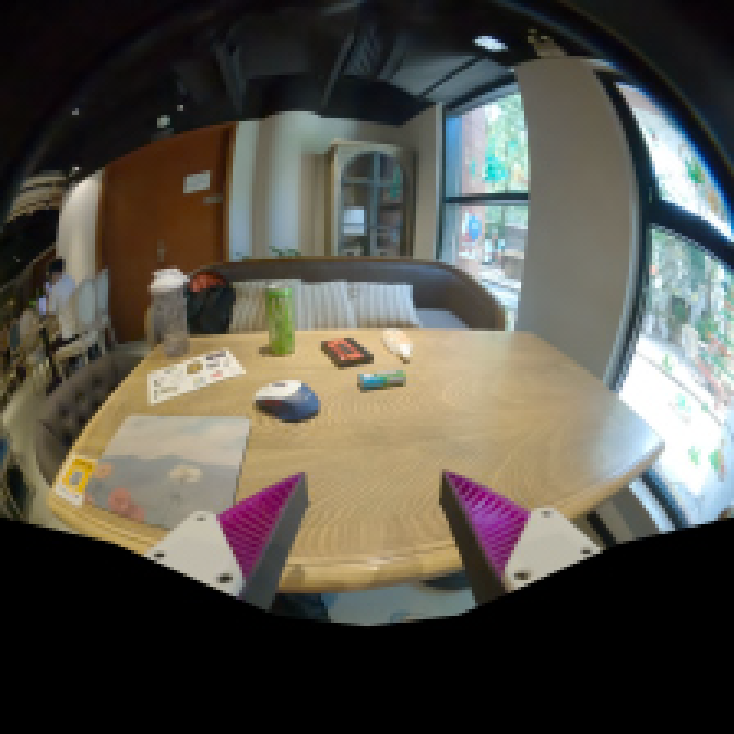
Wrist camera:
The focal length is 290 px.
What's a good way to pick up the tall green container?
Grip it gently around the middle of its body and keep it upright while lifting.
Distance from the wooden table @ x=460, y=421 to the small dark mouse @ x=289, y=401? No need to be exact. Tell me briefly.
Somewhere around 10 inches.
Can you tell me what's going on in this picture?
A gripper with two purple-lined fingers faces a wooden table holding a computer mouse, a mouse pad, drink containers and a few small items, with a cushioned sofa and large windows beyond.
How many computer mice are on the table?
Just one
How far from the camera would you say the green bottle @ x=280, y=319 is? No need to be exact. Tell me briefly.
Roughly 23 inches from the viewpoint.
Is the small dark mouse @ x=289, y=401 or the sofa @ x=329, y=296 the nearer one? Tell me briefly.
Going with the small dark mouse.
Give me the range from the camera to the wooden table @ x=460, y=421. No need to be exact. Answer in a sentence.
It's roughly 17 inches from the lens.
